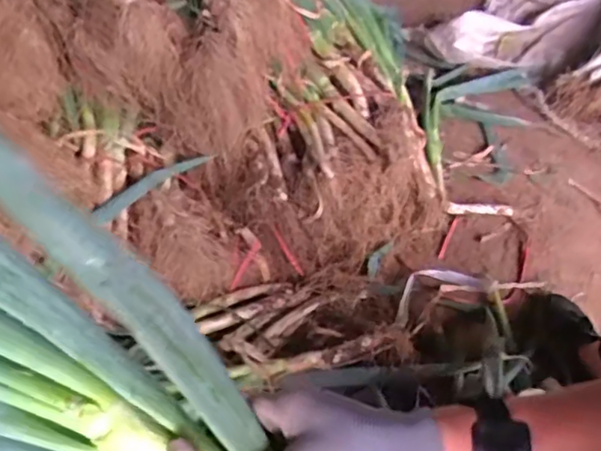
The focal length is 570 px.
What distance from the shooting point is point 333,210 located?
101.1 cm

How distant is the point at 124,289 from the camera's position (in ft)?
1.206

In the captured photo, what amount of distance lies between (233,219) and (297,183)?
0.136 m

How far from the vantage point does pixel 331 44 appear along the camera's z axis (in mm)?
1136

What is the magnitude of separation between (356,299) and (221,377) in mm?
661

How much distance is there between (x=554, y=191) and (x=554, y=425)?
3.034 feet

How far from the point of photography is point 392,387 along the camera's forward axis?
0.836m

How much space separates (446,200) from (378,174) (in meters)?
0.198

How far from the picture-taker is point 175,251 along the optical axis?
37.15 inches

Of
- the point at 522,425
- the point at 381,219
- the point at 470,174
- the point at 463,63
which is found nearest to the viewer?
the point at 522,425

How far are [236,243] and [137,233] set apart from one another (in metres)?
0.180

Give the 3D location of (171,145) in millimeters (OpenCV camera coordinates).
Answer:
(-229, -142, 1080)

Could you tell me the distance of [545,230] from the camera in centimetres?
107.9

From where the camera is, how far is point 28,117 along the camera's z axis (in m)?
0.912

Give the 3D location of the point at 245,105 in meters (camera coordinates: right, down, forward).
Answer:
(-0.094, -0.211, 1.044)

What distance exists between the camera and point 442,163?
1196 millimetres

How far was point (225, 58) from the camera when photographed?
984 mm

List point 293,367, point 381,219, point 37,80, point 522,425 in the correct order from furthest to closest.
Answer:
point 381,219, point 37,80, point 293,367, point 522,425

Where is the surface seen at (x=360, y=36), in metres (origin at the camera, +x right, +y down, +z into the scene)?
(0.125, -0.378, 1.170)

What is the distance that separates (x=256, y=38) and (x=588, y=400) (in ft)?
2.794

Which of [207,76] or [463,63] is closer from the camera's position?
[207,76]

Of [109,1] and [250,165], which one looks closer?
[109,1]

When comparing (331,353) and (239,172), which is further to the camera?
(239,172)
